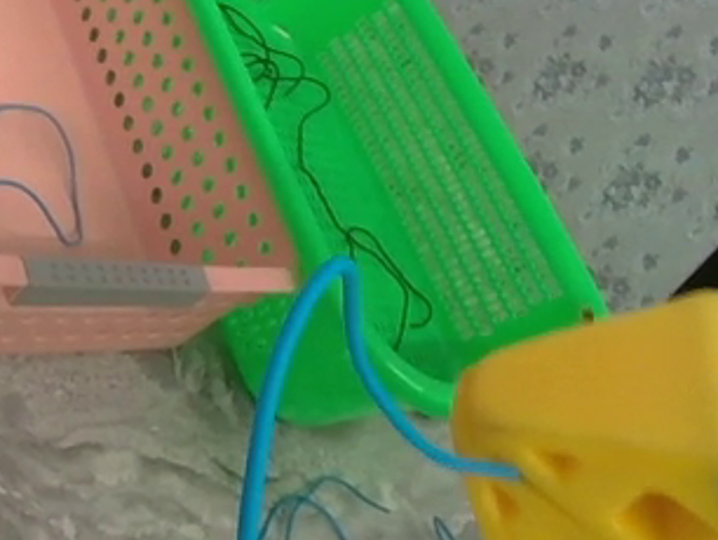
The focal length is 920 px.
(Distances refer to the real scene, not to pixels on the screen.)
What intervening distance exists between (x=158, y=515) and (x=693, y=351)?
0.285 meters

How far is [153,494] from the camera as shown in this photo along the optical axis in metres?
0.374

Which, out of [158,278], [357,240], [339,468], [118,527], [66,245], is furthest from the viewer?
[357,240]

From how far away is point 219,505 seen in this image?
39.8 centimetres

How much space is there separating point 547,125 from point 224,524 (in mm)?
535

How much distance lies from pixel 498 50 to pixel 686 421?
0.764 meters

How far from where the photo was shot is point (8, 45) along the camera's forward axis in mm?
450

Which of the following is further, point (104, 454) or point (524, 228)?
point (524, 228)

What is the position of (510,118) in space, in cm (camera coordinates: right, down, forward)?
(13.1, -13.4, 84.1)

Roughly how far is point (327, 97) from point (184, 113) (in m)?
0.204

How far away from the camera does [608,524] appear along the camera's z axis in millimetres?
130

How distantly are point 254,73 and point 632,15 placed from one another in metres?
0.342

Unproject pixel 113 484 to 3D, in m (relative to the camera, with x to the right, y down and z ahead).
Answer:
(-0.099, 0.086, 0.361)

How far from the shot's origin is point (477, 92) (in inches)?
24.57

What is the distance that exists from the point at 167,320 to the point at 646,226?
49.6 centimetres

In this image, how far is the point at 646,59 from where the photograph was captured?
77.4 cm

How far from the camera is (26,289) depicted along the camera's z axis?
276 millimetres

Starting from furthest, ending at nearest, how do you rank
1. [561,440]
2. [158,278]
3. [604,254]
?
[604,254] > [158,278] > [561,440]

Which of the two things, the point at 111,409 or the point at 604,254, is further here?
the point at 604,254

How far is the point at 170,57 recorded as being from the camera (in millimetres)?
440

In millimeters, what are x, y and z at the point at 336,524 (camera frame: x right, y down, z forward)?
(-12, 122, 445)

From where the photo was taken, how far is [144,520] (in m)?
0.363
